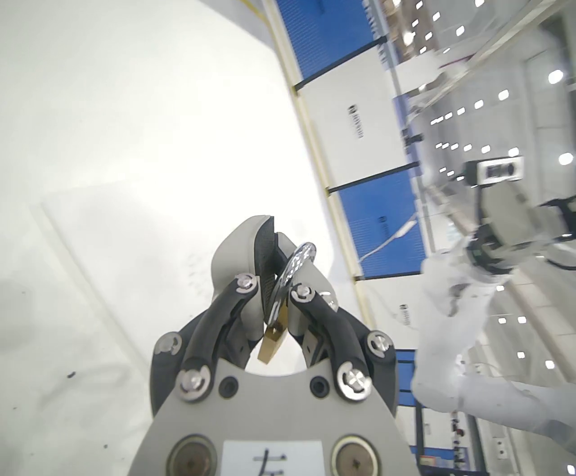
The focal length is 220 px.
(1) In terms of depth, which comes first from the camera: the surface at (x=327, y=235) or the surface at (x=476, y=171)? Reply in plain English.
Solution: Between the surface at (x=327, y=235) and the surface at (x=476, y=171), the one more in the foreground is the surface at (x=476, y=171).
(2) Given the surface at (x=404, y=245) and the surface at (x=381, y=117), return the one closer to the camera. Reply in plain English.
Solution: Of the two, the surface at (x=404, y=245) and the surface at (x=381, y=117), the one nearest the camera is the surface at (x=381, y=117).
(3) Camera-to-surface at (x=352, y=106) range? (Unit: feet) Reply in plain English.
Solution: In camera coordinates, the surface at (x=352, y=106) has a depth of 8.5 feet.
(4) What's the depth to the surface at (x=297, y=20)? (Unit: feet) Reply in plain English.
Solution: The distance between the lens and the surface at (x=297, y=20) is 7.9 feet.
(5) How far is the surface at (x=327, y=235) from the surface at (x=353, y=95)? (Unit: feet) Reply in plain English.
Solution: distance from the surface at (x=327, y=235) to the surface at (x=353, y=95) is roughly 8.7 feet
